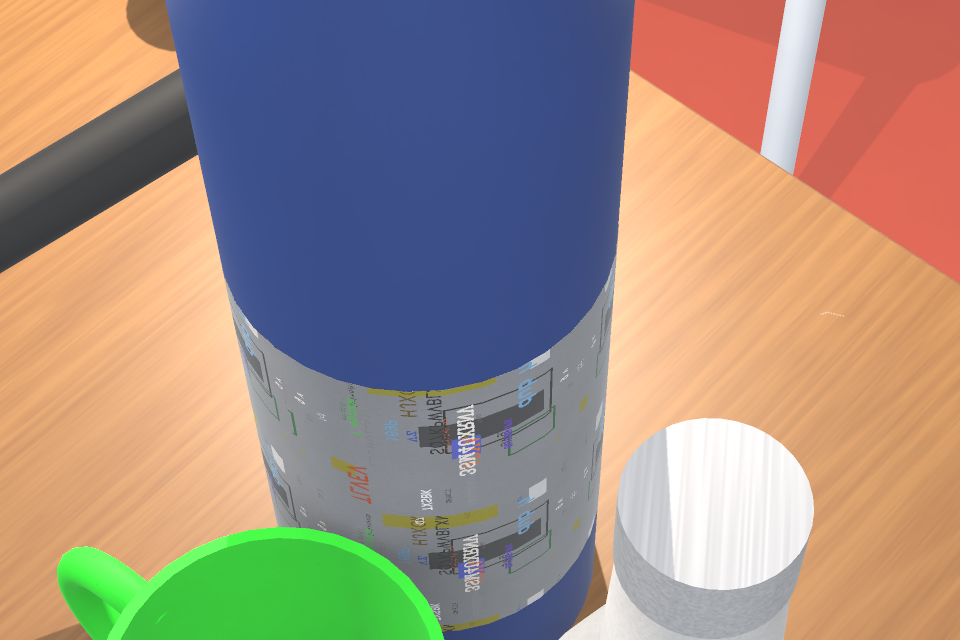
Please report the distance between the lens and the point at x=379, y=496. Answer in metres. Digits only.
0.431

What's the z-distance of the point at x=914, y=259 from the camera, in metres? Digits only.
0.601

By how much does the camera's distance to the point at x=28, y=126 exceed its distance to the point at x=573, y=344, in metres? Digits only.
0.233

farther from camera: the point at x=237, y=385 than the point at x=162, y=85?
Yes.

Under 0.2 metres from the camera, the point at x=287, y=368?
No.

